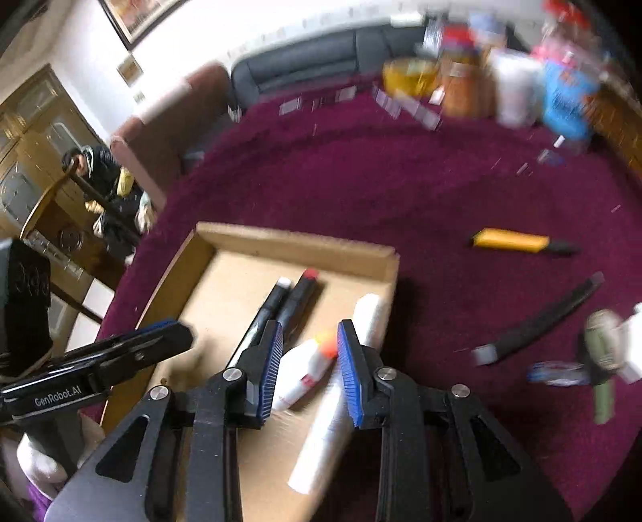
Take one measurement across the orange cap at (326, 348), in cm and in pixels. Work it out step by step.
True size ≈ 1.7 cm
Endpoints: (324, 332), (328, 358)
Apparent size = √((328 - 324)² + (358 - 332)²) = 26 px
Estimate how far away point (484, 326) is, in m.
0.135
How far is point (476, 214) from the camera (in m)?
0.181
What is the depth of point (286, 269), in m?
0.214
